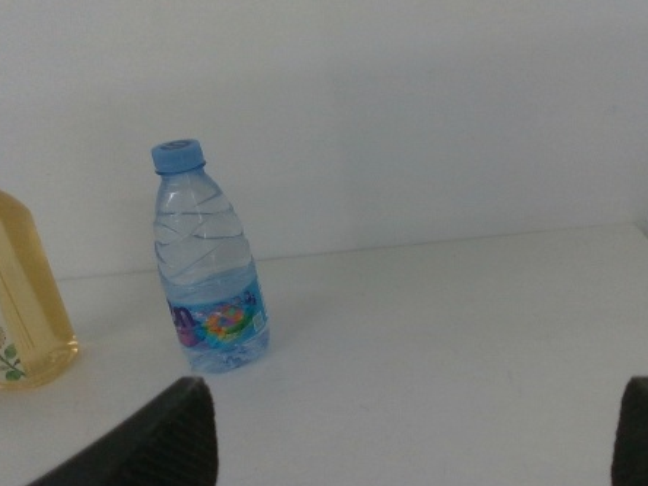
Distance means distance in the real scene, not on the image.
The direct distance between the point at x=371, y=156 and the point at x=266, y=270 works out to 144 millimetres.
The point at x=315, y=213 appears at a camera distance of 645 millimetres.
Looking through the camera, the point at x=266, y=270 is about 622 millimetres away.
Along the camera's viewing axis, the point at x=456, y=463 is 365 millimetres out.
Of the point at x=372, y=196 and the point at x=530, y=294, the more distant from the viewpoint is the point at x=372, y=196.
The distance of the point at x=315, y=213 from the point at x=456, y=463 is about 328 millimetres.
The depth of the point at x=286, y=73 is 589 millimetres.
